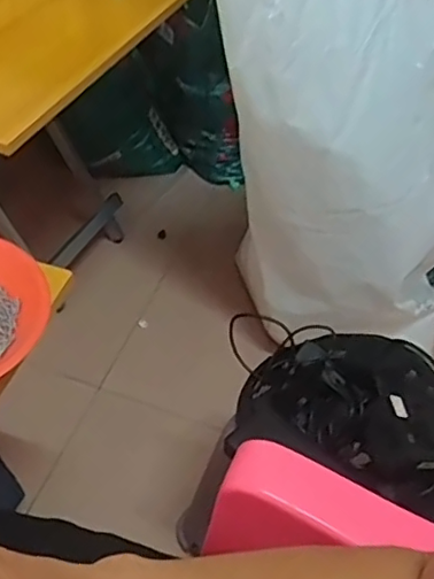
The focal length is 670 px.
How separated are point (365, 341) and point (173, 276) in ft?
1.927

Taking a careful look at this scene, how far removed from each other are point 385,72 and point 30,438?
708mm

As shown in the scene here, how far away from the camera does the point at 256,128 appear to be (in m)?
0.922

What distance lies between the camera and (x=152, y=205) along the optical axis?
1381 millimetres

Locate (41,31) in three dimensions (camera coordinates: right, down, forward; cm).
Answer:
(-30.6, -43.7, 120.5)

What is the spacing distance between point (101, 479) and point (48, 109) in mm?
552

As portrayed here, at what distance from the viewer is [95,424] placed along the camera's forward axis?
1066 millimetres

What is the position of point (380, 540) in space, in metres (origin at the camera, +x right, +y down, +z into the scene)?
(0.117, 0.181, 0.473)

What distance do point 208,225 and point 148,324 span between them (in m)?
0.270

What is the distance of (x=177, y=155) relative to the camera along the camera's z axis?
4.939ft

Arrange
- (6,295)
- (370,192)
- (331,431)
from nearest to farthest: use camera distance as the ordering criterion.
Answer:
1. (6,295)
2. (331,431)
3. (370,192)

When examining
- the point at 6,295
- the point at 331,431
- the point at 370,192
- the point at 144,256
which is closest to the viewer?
the point at 6,295

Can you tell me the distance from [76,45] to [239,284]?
0.508 metres

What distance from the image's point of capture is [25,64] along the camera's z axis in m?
1.246

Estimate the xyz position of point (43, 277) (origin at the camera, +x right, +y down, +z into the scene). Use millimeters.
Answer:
(-155, -9, 588)

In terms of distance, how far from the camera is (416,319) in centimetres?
102.0

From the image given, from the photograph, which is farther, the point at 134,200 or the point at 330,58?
the point at 134,200

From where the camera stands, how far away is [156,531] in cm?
100.7

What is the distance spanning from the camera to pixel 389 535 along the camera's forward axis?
474mm

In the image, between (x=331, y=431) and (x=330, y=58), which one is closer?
(x=331, y=431)

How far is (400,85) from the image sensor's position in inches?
34.42

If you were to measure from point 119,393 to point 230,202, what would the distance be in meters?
0.496

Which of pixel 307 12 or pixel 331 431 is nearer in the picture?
pixel 331 431
